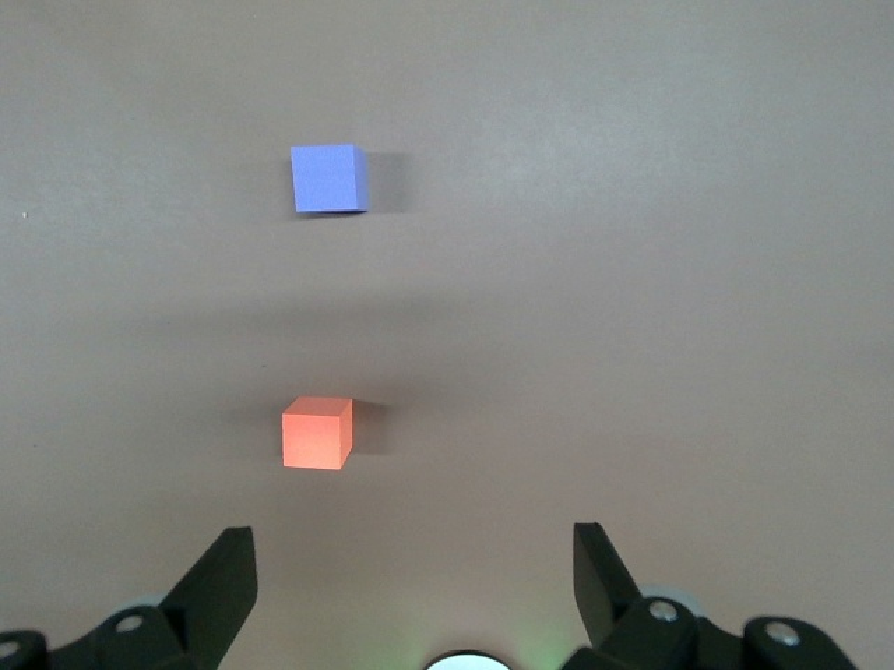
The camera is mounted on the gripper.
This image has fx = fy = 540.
Query: What translation, sideways and vertical only, points the jaws at the blue block near x=330, y=170?
Result: 0.099 meters left / 0.175 meters up
Query: The orange block near x=317, y=425: nearer than 0.2 meters to the end effector's fingertips? Write 1 for yes and 0 for no.
Result: 0
Query: how much further forward from the jaw tips to the blue block near x=330, y=170
Result: 0.369 meters
